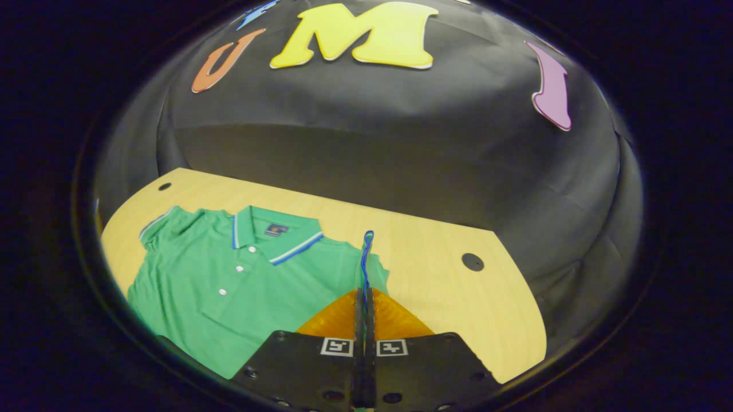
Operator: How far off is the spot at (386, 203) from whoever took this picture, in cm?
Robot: ~41.8 cm
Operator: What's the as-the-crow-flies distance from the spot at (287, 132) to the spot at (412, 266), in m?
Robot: ~0.377 m
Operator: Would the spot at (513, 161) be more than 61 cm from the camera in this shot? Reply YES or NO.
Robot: NO
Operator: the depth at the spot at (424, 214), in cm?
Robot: ~42.5 cm
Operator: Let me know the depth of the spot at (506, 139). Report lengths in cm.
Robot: ~25.5 cm
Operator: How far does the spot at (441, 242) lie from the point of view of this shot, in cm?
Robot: ~35.5 cm
